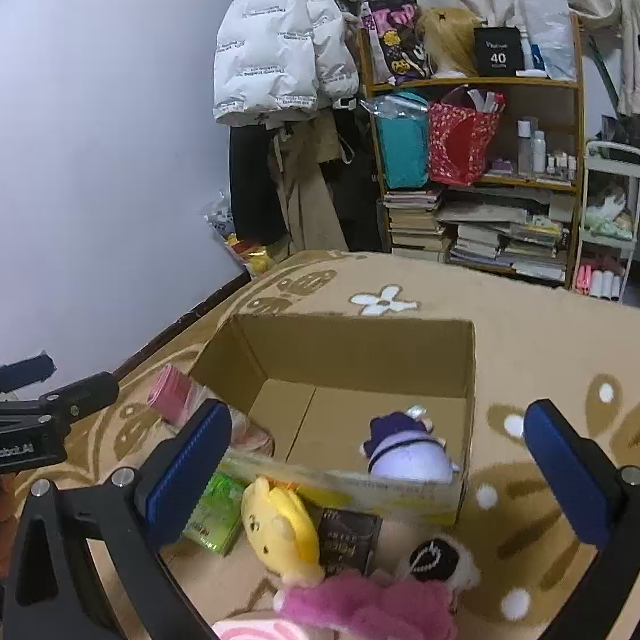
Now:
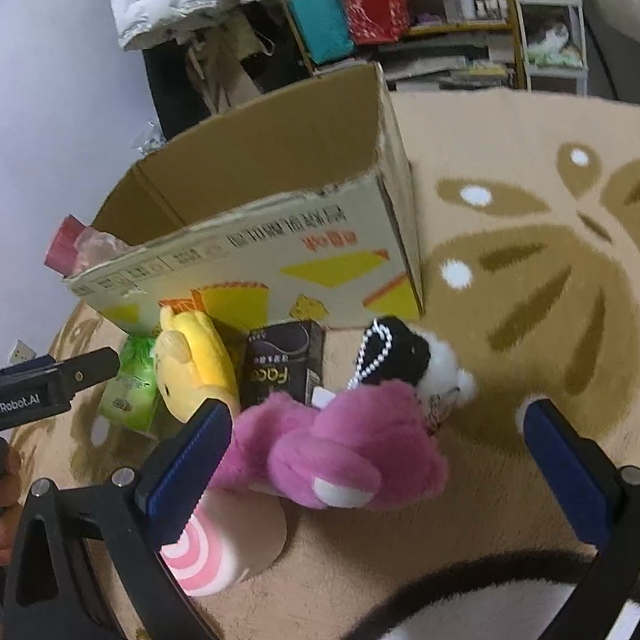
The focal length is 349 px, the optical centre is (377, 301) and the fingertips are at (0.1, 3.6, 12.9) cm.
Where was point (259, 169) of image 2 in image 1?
[347, 363]
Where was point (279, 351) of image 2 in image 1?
[350, 532]
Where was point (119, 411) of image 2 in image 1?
[196, 532]
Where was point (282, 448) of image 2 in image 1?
[366, 614]
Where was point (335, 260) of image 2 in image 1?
[413, 502]
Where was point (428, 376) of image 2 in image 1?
[454, 576]
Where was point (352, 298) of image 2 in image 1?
[413, 513]
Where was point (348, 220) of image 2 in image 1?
[435, 492]
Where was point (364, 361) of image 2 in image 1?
[417, 564]
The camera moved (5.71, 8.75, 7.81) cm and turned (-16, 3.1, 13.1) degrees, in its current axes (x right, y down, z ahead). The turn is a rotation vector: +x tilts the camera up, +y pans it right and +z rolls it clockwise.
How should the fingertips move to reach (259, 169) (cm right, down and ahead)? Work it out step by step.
Same point in image 1: (347, 363)
Lens distortion: too large to triangulate
Depth by eye ≈ 27.7 cm
Right of the camera ≈ -10.4 cm
Down from the camera ≈ -11.6 cm
Offset = (right, down, depth) - fingertips = (-10.4, -11.6, 27.7) - (0.1, 3.6, 12.9) = (-10.5, -15.2, 14.8) cm
Is that point where the fingertips would close? no
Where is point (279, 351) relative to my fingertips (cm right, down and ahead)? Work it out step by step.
Same point in image 1: (350, 532)
Lens distortion: too large to triangulate
Depth by eye ≈ 20.0 cm
Right of the camera ≈ -5.8 cm
Down from the camera ≈ 3.0 cm
Offset = (right, down, depth) - fingertips = (-5.8, 3.0, 20.0) - (0.1, 3.6, 12.9) = (-5.9, -0.6, 7.1) cm
Is that point where the fingertips would close? no
